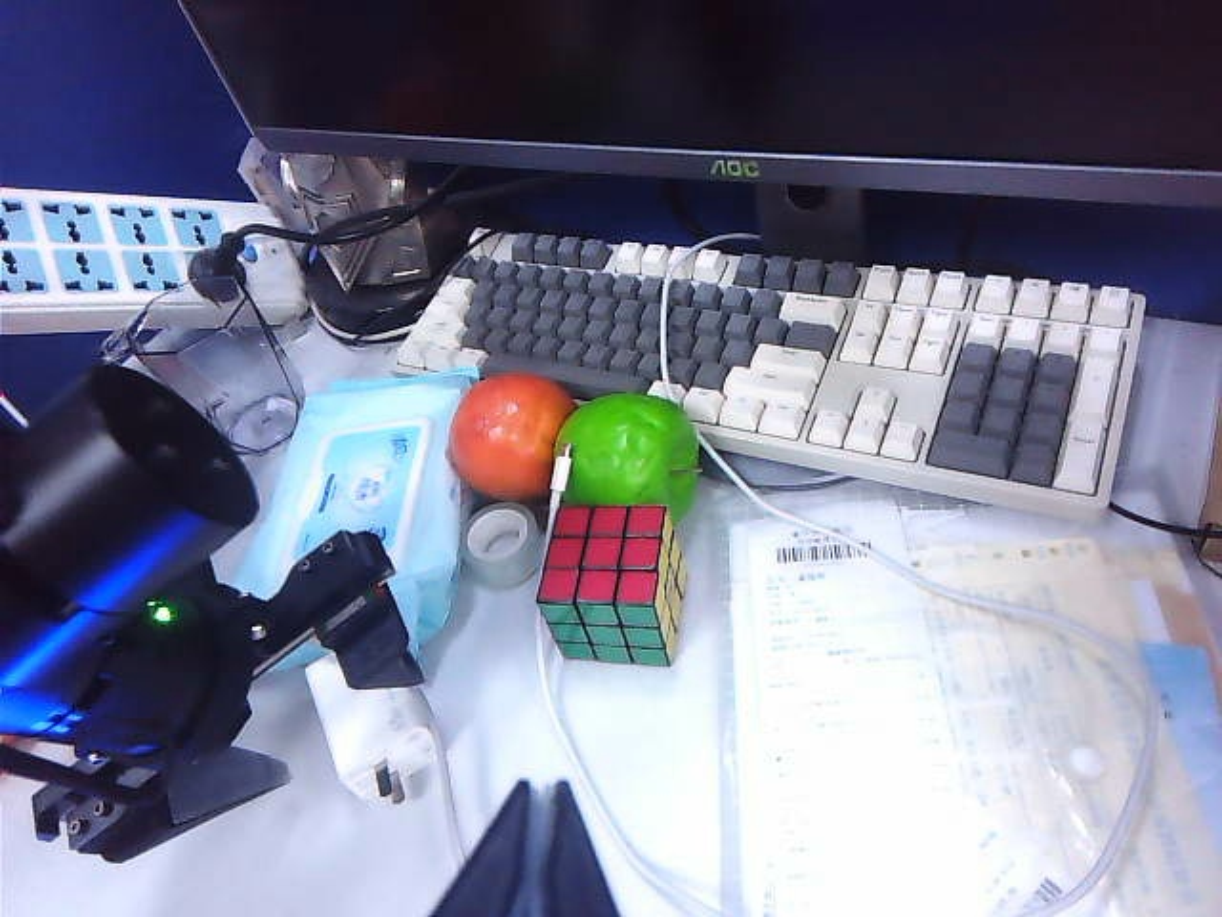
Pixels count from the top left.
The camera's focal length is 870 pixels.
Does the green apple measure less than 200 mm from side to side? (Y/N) Y
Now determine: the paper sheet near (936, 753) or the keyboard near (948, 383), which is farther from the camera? the keyboard
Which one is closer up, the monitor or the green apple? the monitor
